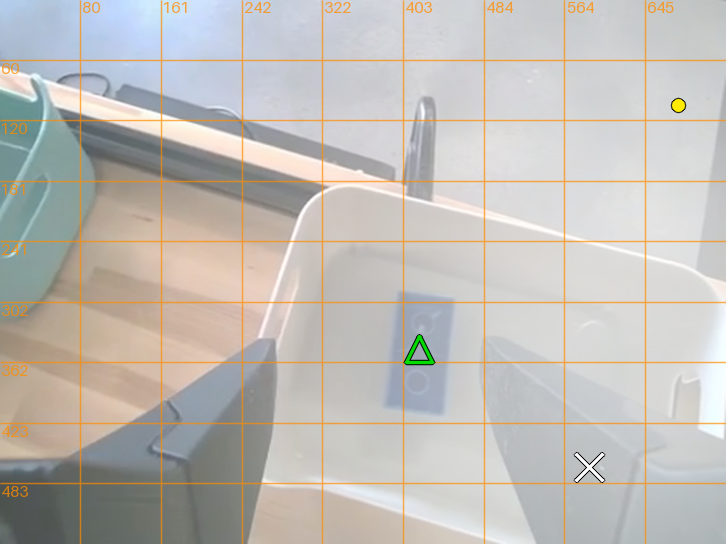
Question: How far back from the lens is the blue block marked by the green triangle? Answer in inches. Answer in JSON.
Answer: {"result_in": 11.1}

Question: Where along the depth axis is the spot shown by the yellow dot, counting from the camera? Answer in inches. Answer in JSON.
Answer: {"result_in": 52.2}

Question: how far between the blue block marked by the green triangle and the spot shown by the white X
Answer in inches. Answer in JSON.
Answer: {"result_in": 8.4}

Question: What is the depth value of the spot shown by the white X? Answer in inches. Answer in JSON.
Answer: {"result_in": 2.7}

